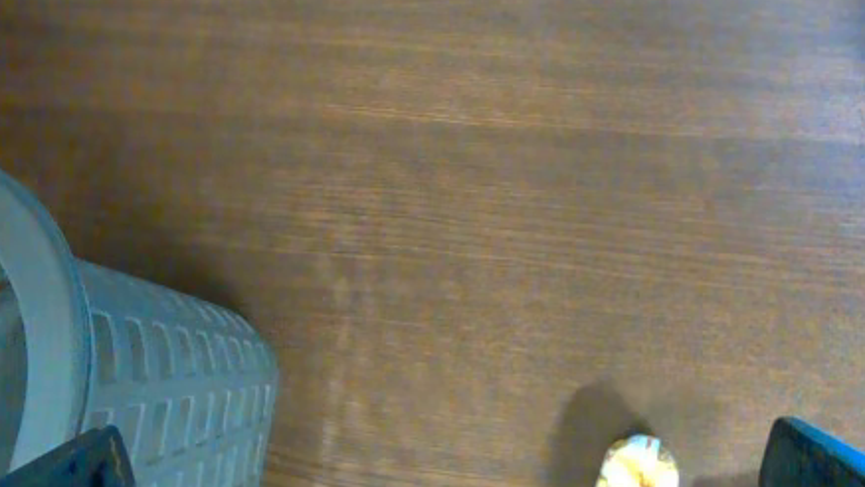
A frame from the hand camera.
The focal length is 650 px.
Along the camera's viewing axis, the grey basket near x=52, y=367 is 198 mm out.
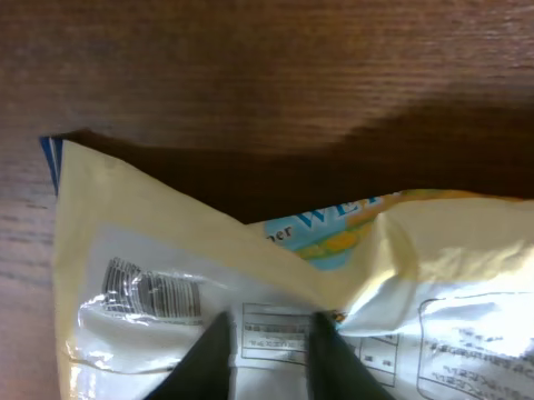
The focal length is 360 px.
Along the camera's viewing axis, the barcode near x=149, y=291 is 92 mm out.
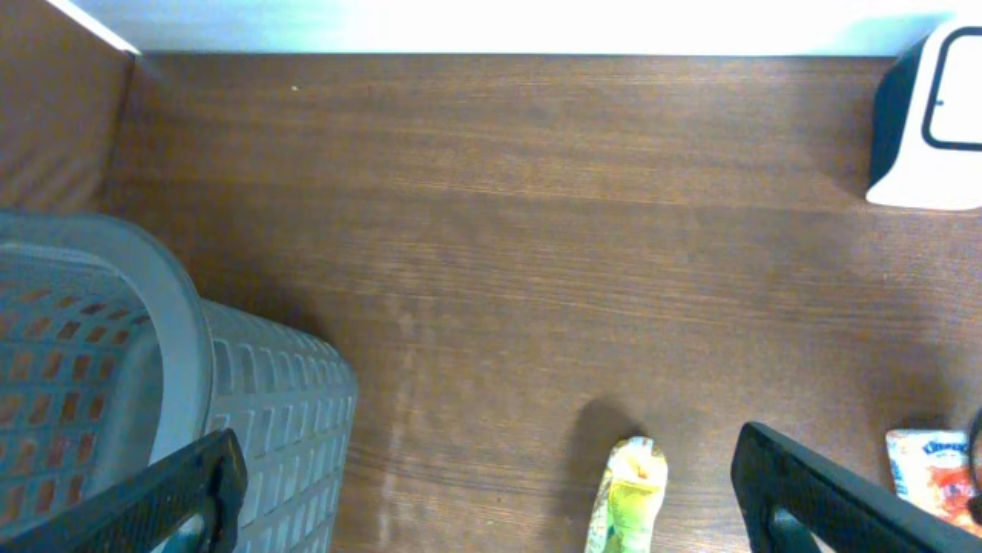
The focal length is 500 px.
Along the camera's viewing axis, the grey perforated basket near x=276, y=415 is 294 mm out.
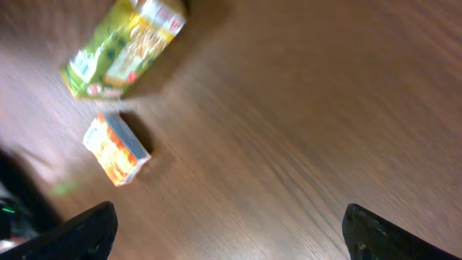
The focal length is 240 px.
Along the camera's viewing axis, the green carton near x=123, y=50 is 222 mm out.
